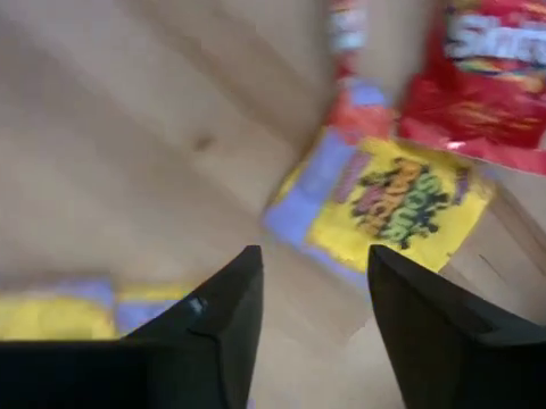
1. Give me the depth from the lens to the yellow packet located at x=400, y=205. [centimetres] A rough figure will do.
Roughly 16 cm.
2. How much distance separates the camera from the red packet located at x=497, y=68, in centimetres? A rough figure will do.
I'd say 13 cm.
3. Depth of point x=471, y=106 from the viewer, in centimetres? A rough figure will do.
14 cm or so.
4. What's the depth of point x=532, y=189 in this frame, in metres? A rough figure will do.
0.17 m or so.
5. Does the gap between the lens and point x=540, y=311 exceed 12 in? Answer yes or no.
No.
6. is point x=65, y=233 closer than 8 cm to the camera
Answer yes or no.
No.
